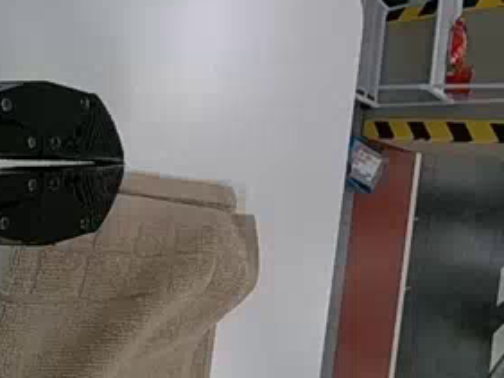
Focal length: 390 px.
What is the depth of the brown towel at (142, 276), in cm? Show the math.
Physical size ≈ 17.7 cm
Edge pixels: (6, 276), (257, 276)
Size in pixels = 257 − 6 = 251 px
Depth = focal length × physical size ÷ size in pixels = 390 × 17.7 ÷ 251 = 27.5 cm
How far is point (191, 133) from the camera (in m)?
0.301
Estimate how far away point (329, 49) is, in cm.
42.2
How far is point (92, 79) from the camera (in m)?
0.245
